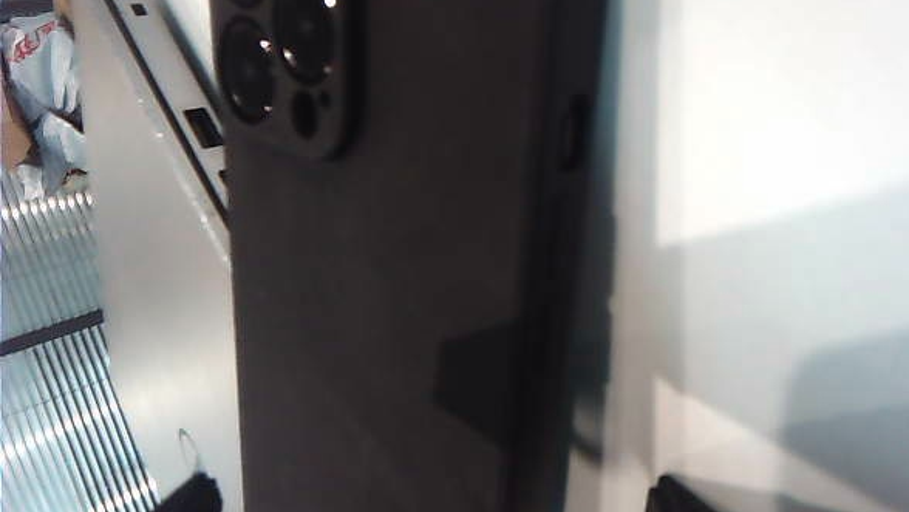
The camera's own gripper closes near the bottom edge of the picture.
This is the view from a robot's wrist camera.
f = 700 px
Before grasping the phone, what lateral and vertical alignment move is needed?
Answer:
0.4 cm left; 5.8 cm up
Determine the axial distance between the fingertips and the phone.
Answer:
3.1 cm
